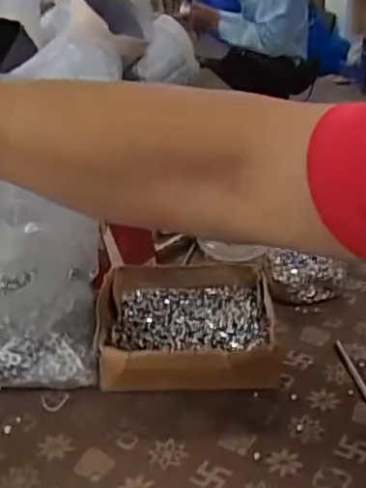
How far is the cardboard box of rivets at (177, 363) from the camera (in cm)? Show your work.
Edges: (95, 335), (278, 335)
Real span ~ 15.1 cm
Span in the image = 278 - 95 = 183 px
Focal length ~ 610 px
Distance from the camera = focal length * real span / span in the image = 610 * 15.1 / 183 = 50.3 cm
